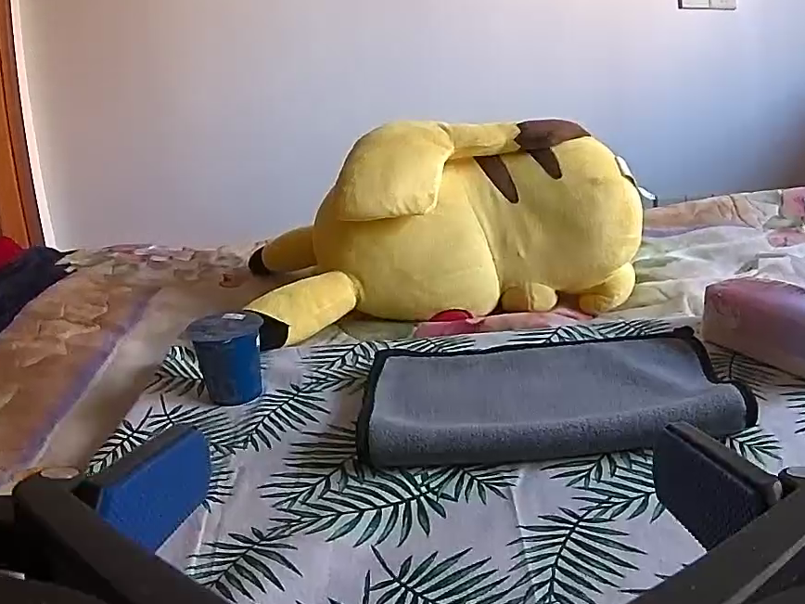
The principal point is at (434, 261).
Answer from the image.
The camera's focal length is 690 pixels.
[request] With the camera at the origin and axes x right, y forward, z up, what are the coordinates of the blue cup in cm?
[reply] (-17.0, 53.9, -5.7)
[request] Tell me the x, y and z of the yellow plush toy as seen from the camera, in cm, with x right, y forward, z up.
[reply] (8.5, 75.2, 6.0)
